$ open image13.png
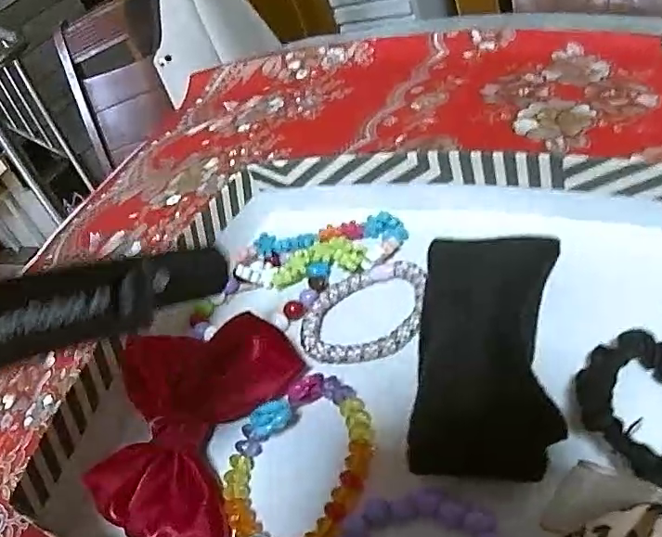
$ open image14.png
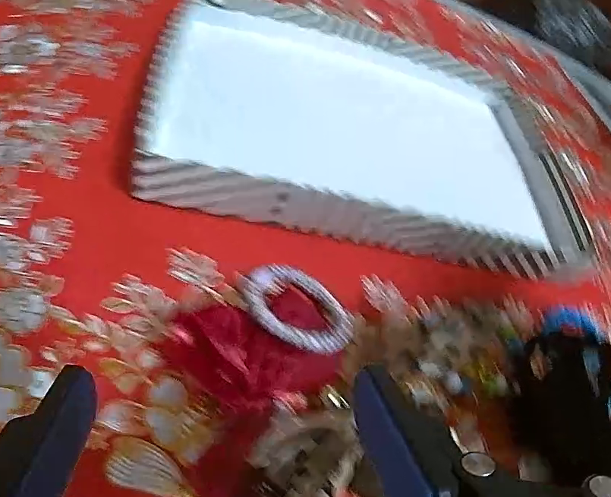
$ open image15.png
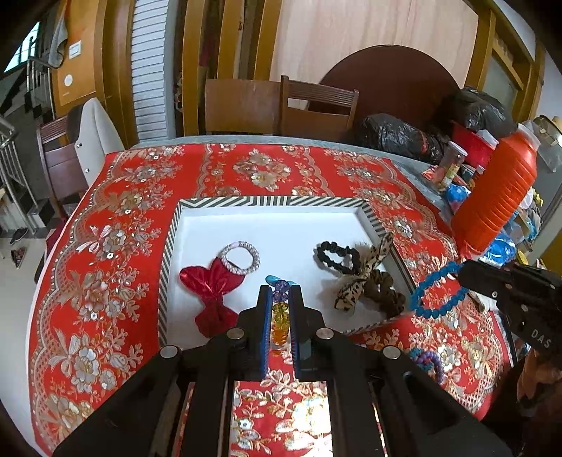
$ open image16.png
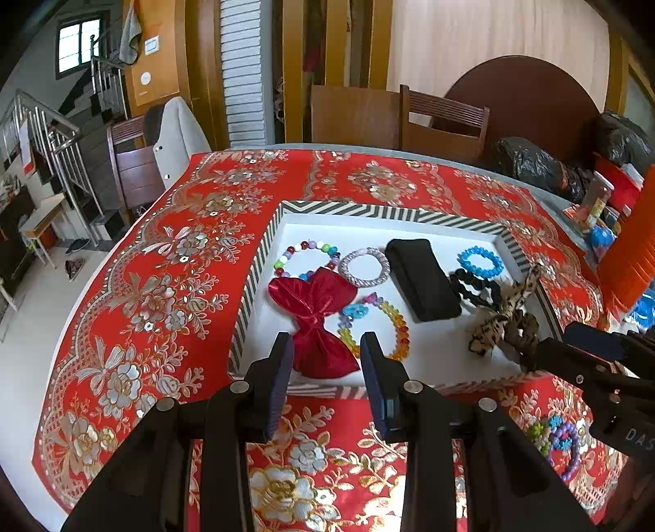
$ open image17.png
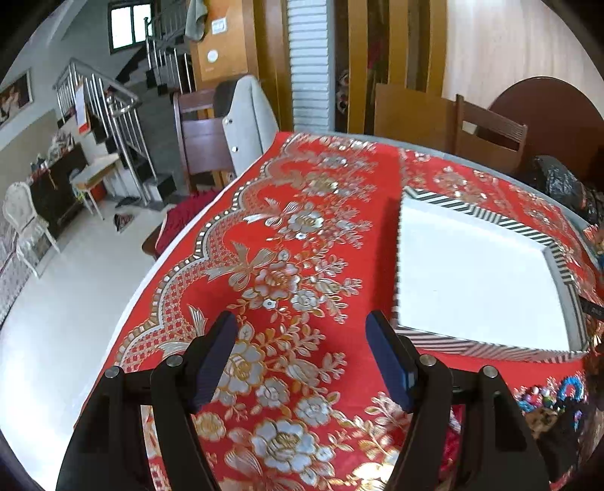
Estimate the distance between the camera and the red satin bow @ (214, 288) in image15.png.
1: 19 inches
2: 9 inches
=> 2
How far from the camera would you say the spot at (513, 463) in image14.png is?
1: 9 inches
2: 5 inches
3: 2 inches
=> 1
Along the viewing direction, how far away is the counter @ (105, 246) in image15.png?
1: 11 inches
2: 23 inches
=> 1
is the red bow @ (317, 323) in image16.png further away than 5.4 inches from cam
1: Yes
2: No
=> 1
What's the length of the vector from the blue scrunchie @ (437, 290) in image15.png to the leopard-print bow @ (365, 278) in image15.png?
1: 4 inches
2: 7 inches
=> 2
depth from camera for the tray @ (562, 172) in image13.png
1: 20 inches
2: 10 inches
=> 2
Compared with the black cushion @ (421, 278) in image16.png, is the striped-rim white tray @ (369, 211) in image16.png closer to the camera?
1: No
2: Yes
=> 1
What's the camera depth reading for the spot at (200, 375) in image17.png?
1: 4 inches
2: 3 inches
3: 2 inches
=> 2
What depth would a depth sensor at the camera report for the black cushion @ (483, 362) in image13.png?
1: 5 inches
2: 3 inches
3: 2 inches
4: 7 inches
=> 4
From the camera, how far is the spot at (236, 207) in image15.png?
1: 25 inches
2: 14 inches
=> 2
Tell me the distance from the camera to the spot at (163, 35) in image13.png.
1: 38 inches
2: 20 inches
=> 1
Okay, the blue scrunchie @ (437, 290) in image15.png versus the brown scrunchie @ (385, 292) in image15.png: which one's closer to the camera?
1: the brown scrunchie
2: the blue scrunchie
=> 1
